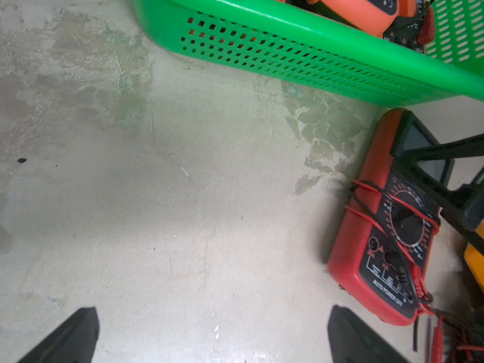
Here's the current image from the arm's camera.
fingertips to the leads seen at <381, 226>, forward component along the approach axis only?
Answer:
The approach-axis offset between the TCP and the leads seen at <381, 226> is 10.6 centimetres.
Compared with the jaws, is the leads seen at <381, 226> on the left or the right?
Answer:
To grasp the leads seen at <381, 226>, the jaws have to slide right.
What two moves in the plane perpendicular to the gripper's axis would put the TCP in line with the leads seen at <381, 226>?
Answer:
The alignment correction needed for the leads seen at <381, 226> in the gripper's frame is 14.2 centimetres right and 3.7 centimetres down.
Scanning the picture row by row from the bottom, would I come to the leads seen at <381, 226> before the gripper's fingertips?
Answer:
No.
